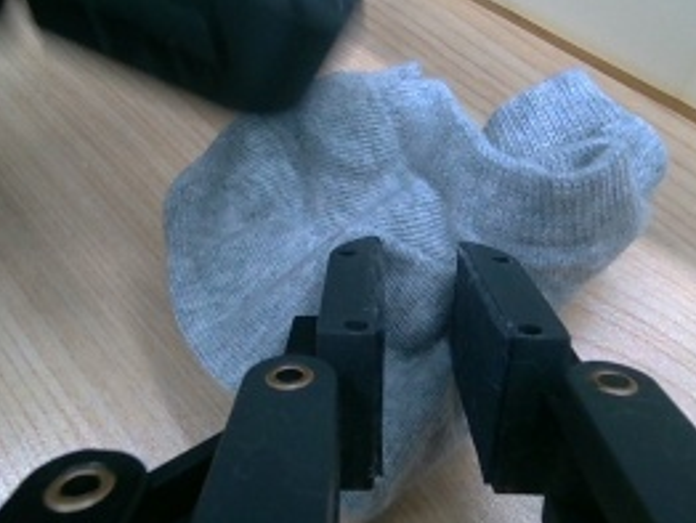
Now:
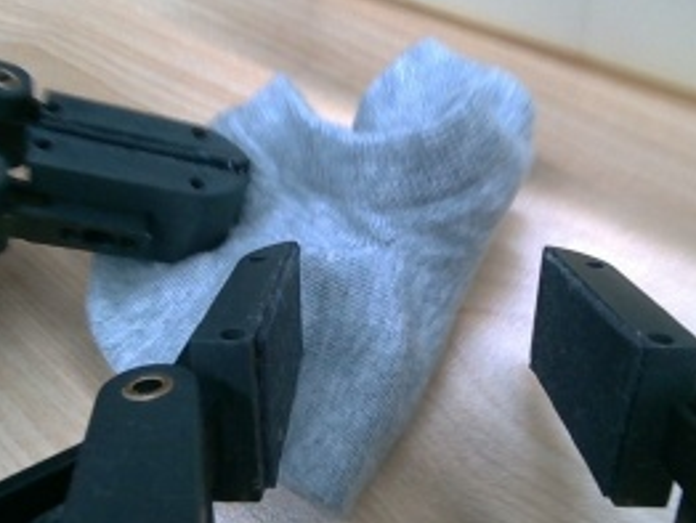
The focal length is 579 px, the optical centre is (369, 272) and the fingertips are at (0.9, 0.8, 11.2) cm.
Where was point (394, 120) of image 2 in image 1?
[521, 144]
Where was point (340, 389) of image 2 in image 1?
[399, 382]
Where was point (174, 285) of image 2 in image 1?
[259, 261]
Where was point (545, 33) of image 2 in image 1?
[649, 67]
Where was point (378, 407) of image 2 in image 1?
[431, 403]
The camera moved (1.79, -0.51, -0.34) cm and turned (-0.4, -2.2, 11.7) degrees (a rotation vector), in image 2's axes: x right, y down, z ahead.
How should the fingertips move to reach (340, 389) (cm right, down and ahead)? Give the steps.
In image 1: (399, 382)
Lens distortion: small
Corrected for the turn = (399, 382) rotated by (0.4, 2.2, -11.7) degrees = (442, 368)
Parallax in x = 442 - 340 = 102 px
Pixels from centre = 442 - 369 = 73 px
Depth = (focal length × move right - pixels from centre × move ahead) / parallax = (579 × 1.79 - 73 × (-0.34)) / 102 = (1036.41 - (-24.82)) / 102 = 1061.23 / 102 = 10.4 cm
Right of the camera = (x - centre x) × depth / focal length = (340 - 369) × 10.4 / 579 = -0.5 cm
Down from the camera = (y - centre y) × depth / focal length = (389 - 272) × 10.4 / 579 = 2.1 cm
From the fingertips = (right, down, depth) - fingertips = (-0.5, 2.1, 10.4) - (0.9, 0.8, 11.2) = (-1.4, 1.3, -0.8) cm
Between the fingers? yes
